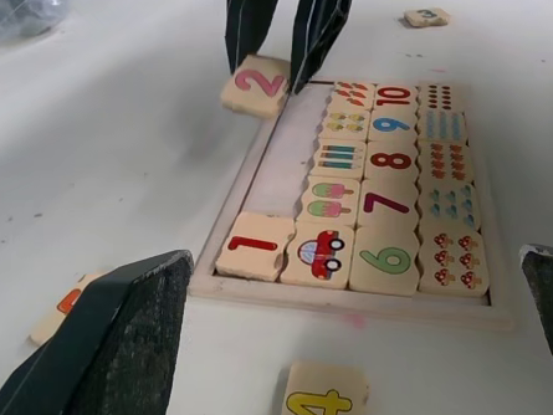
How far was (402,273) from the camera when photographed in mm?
196

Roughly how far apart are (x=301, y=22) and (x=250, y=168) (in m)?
0.081

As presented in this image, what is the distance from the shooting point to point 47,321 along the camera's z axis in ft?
0.633

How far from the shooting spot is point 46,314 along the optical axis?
0.643 ft

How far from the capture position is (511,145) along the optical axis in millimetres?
269

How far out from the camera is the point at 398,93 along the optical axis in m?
0.312

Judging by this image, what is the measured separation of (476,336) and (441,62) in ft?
0.805

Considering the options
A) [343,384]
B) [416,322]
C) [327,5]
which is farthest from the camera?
[327,5]

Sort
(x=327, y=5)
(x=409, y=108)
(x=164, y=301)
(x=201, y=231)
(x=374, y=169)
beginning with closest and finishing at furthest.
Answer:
(x=164, y=301)
(x=327, y=5)
(x=201, y=231)
(x=374, y=169)
(x=409, y=108)

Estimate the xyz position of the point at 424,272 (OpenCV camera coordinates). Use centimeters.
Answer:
(6.1, 2.7, 19.5)

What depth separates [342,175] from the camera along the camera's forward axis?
0.248 meters

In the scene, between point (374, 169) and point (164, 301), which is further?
point (374, 169)

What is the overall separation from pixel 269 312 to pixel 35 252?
113 millimetres

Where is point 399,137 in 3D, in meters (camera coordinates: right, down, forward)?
(0.070, -0.040, 0.273)

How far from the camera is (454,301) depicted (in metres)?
0.186

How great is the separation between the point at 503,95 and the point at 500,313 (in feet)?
0.620

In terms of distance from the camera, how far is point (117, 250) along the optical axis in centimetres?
22.3

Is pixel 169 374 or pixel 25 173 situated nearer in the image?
pixel 169 374

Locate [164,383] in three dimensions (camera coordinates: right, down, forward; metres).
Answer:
(-0.020, 0.031, 0.087)

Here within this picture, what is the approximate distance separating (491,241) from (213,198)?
0.134 m

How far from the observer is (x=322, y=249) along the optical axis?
209 mm

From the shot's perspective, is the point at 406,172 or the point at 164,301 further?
the point at 406,172

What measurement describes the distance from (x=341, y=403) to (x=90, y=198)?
0.166 m
